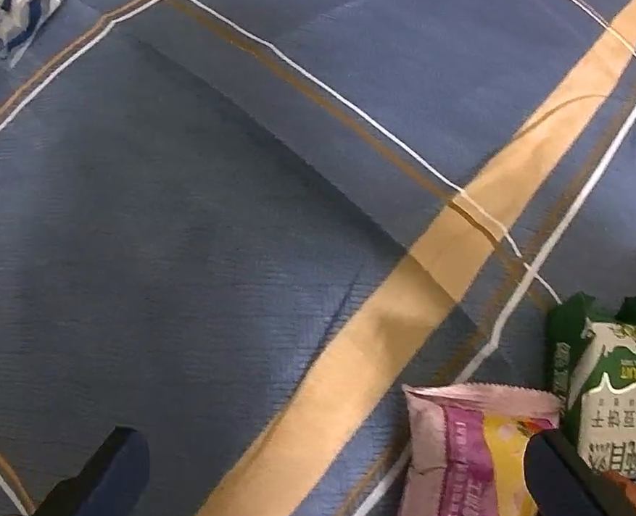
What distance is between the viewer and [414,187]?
0.577 ft

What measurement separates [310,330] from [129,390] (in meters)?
0.068

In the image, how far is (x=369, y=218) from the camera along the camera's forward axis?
170mm

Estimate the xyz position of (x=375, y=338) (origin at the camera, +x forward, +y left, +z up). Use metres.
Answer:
(0.154, -0.020, -0.028)

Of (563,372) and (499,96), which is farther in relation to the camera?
(499,96)

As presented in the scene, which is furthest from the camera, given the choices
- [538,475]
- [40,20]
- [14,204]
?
[40,20]

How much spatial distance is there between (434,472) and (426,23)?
0.216 meters

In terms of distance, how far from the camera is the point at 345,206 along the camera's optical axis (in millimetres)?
171

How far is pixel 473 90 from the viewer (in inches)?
7.86

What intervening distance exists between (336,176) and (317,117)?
3.1cm

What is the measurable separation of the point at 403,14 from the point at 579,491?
0.232 meters

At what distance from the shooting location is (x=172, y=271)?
0.157m

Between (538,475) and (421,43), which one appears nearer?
(538,475)

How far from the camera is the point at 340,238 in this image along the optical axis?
0.544 feet

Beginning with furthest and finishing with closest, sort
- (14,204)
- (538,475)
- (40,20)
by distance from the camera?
(40,20)
(14,204)
(538,475)

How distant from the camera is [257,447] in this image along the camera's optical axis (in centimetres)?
13.9

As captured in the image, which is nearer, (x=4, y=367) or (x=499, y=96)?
(x=4, y=367)

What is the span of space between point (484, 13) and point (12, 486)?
33.2 centimetres

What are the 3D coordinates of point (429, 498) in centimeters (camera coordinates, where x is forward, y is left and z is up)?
(11.2, -3.2, -6.9)

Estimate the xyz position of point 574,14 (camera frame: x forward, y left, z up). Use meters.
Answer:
(0.242, -0.177, 0.178)

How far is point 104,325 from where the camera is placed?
5.83 inches

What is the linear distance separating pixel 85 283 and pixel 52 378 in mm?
38

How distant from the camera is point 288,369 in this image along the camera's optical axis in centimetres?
14.9
